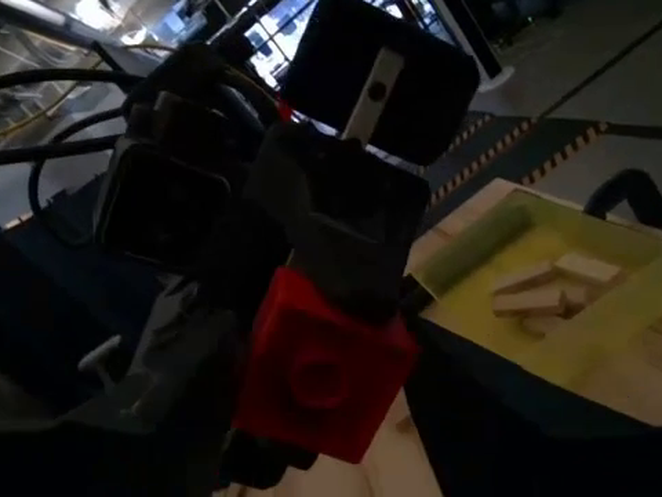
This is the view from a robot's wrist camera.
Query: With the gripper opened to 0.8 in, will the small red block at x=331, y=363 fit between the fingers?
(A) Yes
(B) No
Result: (B)
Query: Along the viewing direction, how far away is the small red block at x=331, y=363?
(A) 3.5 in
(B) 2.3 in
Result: (A)
